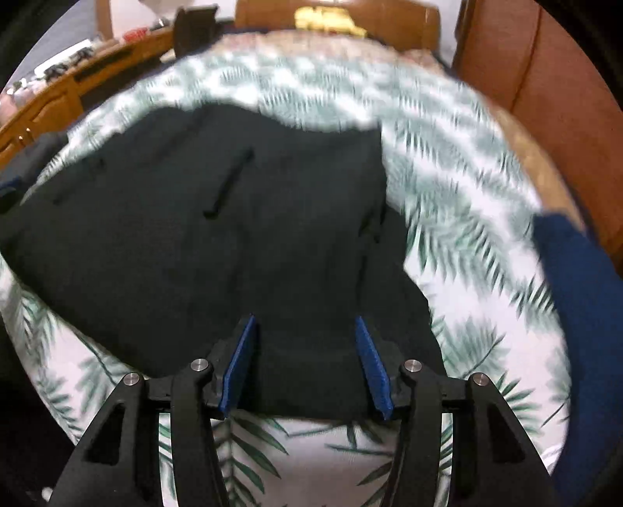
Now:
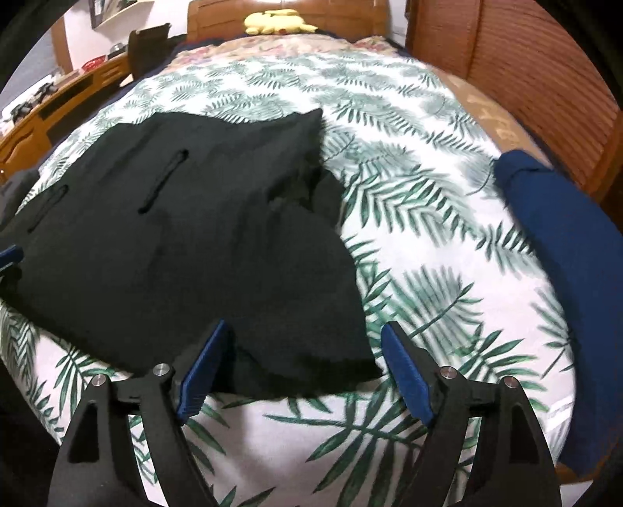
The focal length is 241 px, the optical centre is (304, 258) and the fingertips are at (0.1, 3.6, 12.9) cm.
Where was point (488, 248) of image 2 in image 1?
[520, 302]
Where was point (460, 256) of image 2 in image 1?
[497, 307]
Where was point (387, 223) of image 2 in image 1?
[442, 265]
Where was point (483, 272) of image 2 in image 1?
[514, 324]
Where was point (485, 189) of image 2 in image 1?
[524, 239]
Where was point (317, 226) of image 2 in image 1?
[390, 262]
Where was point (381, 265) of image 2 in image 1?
[436, 311]
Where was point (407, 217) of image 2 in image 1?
[458, 262]
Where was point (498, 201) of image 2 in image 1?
[533, 253]
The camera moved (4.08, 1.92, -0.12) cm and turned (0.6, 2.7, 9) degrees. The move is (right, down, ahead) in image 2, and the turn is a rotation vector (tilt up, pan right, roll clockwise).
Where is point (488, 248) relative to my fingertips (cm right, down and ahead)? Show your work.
In image 1: (520, 302)
Lens distortion: too large to triangulate
Depth ≈ 16.6 cm
Right of the camera ≈ 16.1 cm
Down from the camera ≈ -0.9 cm
From the fingertips = (right, down, depth) - fingertips = (16.1, -0.9, 16.6) - (0.1, 3.6, 12.9) = (16.0, -4.5, 3.7) cm
Would the fingertips close on that exact spot? no
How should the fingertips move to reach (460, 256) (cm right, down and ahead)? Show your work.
In image 1: (497, 307)
Lens distortion: too large to triangulate
Depth ≈ 16.4 cm
Right of the camera ≈ 12.5 cm
Down from the camera ≈ -0.2 cm
From the fingertips = (right, down, depth) - fingertips = (12.5, -0.2, 16.4) - (0.1, 3.6, 12.9) = (12.4, -3.8, 3.5) cm
Would the fingertips close on that exact spot? no
